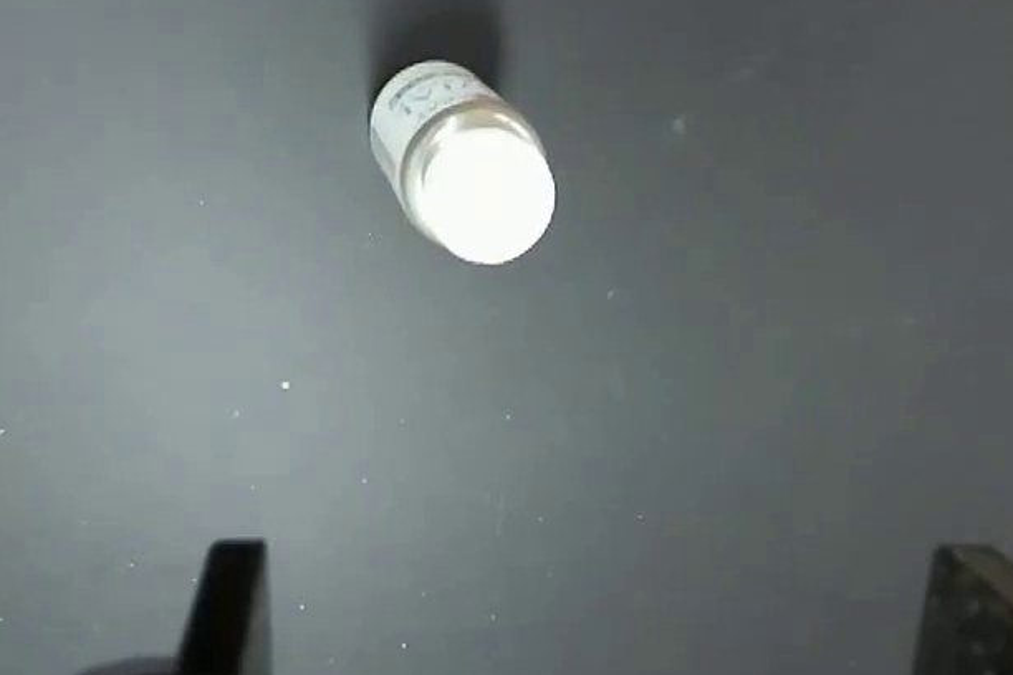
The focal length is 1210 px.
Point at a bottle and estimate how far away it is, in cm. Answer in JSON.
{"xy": [454, 141], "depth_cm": 38.5}
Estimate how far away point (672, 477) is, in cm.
56.8
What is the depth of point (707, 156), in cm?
49.7
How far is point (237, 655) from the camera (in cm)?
12.6
